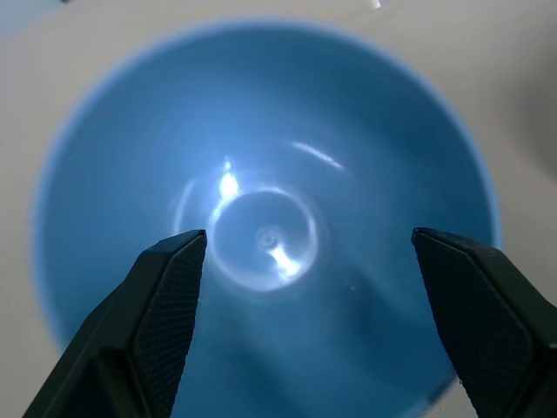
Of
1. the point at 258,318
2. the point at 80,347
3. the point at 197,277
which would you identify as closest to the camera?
the point at 80,347

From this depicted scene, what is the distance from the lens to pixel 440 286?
8.6 centimetres

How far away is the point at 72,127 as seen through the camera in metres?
0.102

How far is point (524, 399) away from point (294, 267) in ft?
0.300

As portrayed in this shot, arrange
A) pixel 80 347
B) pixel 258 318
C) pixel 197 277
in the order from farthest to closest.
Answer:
pixel 258 318
pixel 197 277
pixel 80 347

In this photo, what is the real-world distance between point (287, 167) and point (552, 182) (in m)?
0.108

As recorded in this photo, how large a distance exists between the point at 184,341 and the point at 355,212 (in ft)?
0.288

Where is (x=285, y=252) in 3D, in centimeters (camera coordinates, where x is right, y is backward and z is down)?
(0.3, -14.5, 1.8)

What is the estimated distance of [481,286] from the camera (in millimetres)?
68

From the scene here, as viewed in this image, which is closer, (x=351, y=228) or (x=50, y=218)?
(x=50, y=218)

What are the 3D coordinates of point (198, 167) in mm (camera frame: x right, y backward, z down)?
(-33, -143, -18)

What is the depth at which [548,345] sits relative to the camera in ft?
0.181

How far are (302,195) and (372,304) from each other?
5.3cm

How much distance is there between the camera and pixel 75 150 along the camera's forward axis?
0.337 ft

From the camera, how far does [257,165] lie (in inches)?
5.90

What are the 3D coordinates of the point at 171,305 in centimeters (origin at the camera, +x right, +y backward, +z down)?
(-2.3, -7.2, 2.0)

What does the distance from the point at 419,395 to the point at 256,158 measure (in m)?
0.105

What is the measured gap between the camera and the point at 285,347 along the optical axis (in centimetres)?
12.8

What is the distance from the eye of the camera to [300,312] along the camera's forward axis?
136 millimetres

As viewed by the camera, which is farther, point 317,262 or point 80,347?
point 317,262

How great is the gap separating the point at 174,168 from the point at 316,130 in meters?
0.060

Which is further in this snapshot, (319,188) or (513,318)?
(319,188)

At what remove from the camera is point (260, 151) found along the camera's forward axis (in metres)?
0.148
